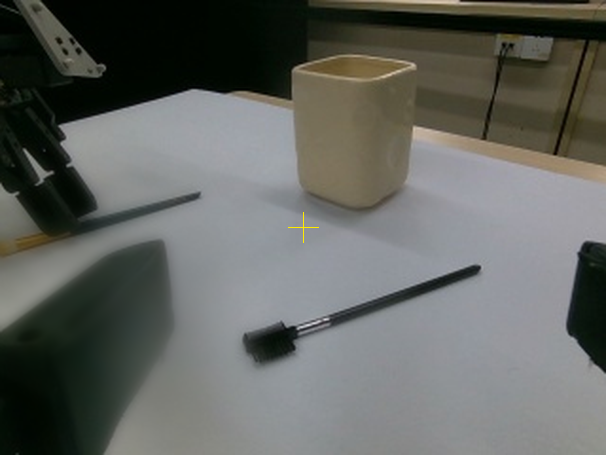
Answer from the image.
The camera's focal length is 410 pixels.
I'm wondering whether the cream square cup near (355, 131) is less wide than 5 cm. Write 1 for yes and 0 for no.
0
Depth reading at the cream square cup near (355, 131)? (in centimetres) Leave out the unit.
30.6
